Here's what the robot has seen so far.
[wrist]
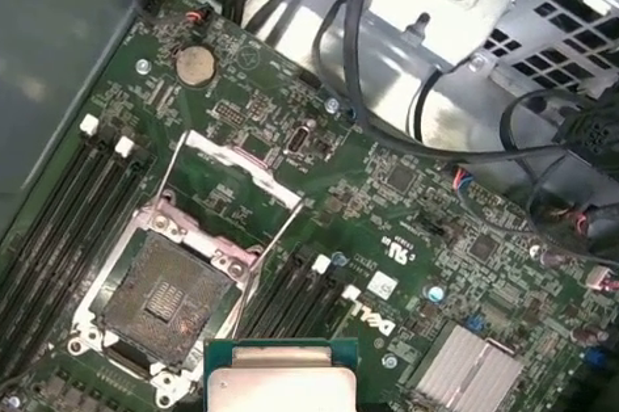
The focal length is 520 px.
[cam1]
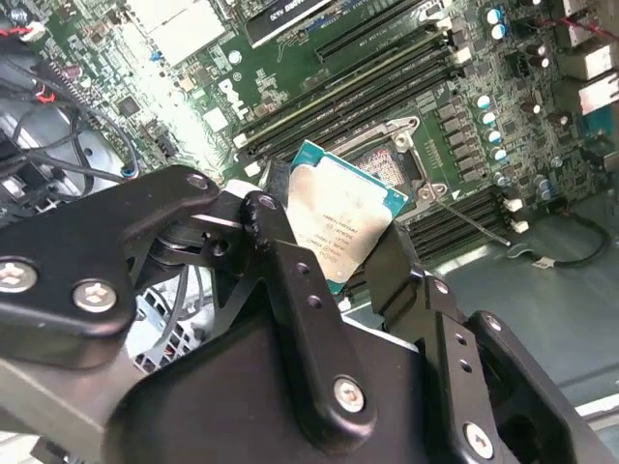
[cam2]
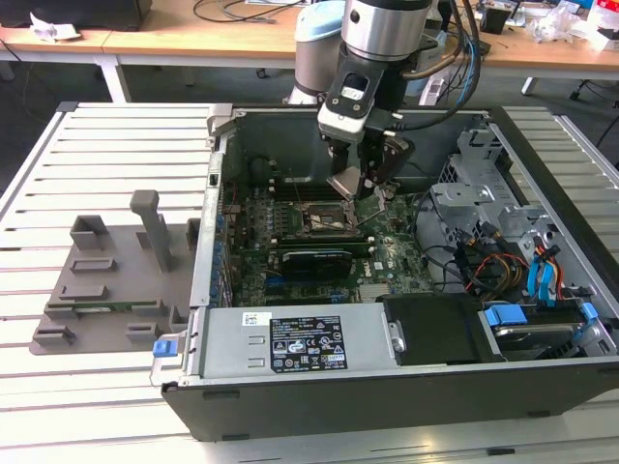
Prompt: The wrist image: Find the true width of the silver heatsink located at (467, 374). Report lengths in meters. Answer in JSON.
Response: {"result_m": 0.047}

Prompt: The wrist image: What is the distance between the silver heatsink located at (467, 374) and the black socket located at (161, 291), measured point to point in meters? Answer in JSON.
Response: {"result_m": 0.169}

